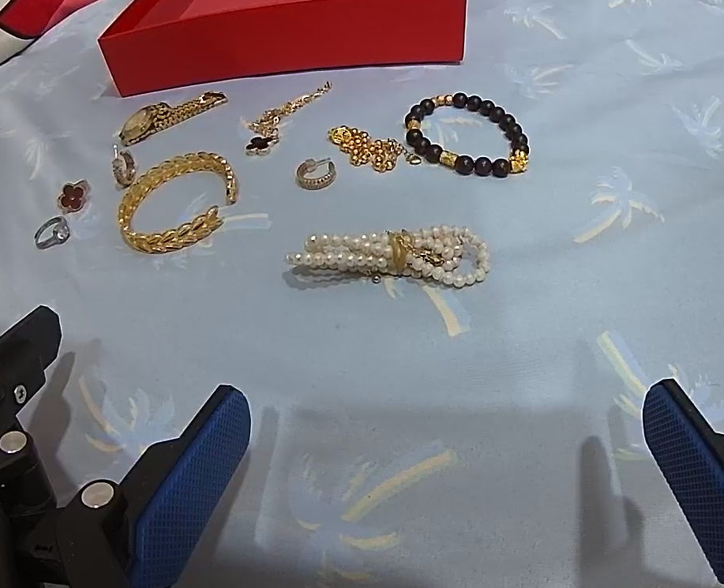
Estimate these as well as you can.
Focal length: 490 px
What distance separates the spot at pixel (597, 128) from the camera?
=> The camera is 224 millimeters from the spot at pixel (597, 128).
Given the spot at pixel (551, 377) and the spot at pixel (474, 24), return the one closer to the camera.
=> The spot at pixel (551, 377) is the nearer one.
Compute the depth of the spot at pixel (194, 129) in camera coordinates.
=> Looks like 255 millimeters.
